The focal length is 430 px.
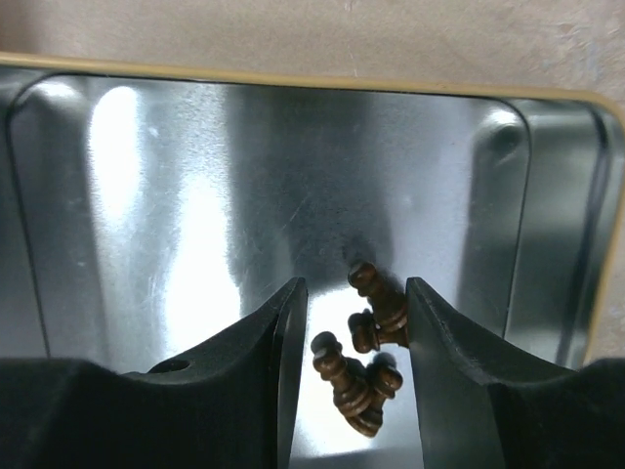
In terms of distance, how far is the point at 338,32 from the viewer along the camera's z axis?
0.146m

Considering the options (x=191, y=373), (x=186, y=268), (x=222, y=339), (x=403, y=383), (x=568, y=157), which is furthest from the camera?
(x=403, y=383)

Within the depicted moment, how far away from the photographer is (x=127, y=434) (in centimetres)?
4.3

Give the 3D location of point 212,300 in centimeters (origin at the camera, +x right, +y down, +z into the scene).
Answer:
(-3.7, 2.5, 16.6)

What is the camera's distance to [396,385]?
174mm

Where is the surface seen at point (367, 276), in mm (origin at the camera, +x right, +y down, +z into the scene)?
(22, 16, 162)

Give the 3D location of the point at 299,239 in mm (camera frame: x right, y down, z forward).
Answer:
(-5, 2, 162)

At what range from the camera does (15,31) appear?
142 millimetres

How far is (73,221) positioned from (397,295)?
12.0 cm

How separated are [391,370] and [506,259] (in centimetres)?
6.7

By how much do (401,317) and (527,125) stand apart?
0.088 meters

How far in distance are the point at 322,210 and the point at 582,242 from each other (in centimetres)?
8.9

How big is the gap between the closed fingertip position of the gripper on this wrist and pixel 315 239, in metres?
0.025

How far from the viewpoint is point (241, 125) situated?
0.489 feet

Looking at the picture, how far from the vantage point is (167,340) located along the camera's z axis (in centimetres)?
16.9

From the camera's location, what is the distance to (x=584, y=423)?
0.035 meters

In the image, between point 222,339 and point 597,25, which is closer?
point 222,339

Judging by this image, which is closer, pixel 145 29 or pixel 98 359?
pixel 145 29

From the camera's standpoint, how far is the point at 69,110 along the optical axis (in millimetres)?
145

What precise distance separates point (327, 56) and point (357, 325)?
0.336ft

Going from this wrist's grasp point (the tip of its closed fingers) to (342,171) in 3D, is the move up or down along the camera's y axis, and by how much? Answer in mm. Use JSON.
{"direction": "up", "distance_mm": 41}

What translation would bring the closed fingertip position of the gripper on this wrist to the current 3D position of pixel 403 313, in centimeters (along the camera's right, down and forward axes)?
(2.1, 1.3, 1.6)

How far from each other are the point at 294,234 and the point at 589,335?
104 mm

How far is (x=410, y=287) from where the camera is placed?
131 millimetres

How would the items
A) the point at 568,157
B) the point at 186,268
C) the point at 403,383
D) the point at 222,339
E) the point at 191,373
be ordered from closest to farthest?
the point at 191,373 < the point at 222,339 < the point at 568,157 < the point at 186,268 < the point at 403,383

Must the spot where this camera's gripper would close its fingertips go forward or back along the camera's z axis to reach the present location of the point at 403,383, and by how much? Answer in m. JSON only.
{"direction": "forward", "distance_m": 0.034}
